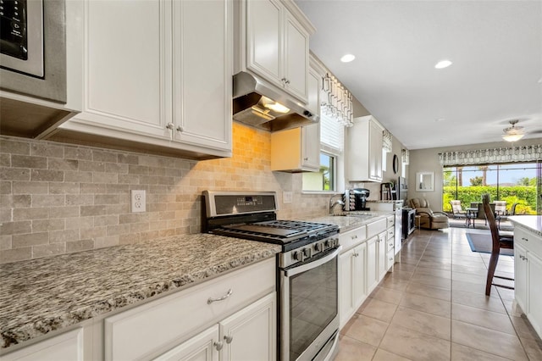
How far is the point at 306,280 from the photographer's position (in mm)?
1459

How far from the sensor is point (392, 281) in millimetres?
3211

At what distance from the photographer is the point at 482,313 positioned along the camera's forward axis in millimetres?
2408

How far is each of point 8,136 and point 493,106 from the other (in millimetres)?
6414

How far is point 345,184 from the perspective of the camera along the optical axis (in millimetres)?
3717

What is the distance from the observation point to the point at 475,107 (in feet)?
15.4

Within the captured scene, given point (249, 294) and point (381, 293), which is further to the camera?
point (381, 293)

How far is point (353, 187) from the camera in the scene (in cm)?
402

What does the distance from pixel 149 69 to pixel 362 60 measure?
269 cm

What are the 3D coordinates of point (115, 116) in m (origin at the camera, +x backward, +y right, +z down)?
(-0.96, -0.60, -0.25)

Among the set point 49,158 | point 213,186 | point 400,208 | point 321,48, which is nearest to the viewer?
point 49,158

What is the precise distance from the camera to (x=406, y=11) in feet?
7.07

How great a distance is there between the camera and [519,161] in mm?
7812

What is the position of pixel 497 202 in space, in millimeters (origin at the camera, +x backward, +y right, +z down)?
(-8633, 7866, 779)

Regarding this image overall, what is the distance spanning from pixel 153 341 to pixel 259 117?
60.3 inches

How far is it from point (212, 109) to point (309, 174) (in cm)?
187

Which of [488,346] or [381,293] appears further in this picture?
[381,293]

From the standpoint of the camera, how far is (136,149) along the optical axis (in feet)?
4.23

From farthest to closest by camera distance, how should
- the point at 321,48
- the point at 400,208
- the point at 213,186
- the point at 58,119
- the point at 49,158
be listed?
the point at 400,208
the point at 321,48
the point at 213,186
the point at 49,158
the point at 58,119

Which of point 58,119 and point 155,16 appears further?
point 155,16

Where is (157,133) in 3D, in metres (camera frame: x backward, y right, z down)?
(-1.09, -0.50, -0.21)

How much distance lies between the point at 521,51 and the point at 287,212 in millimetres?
3204

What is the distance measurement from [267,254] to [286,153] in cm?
120
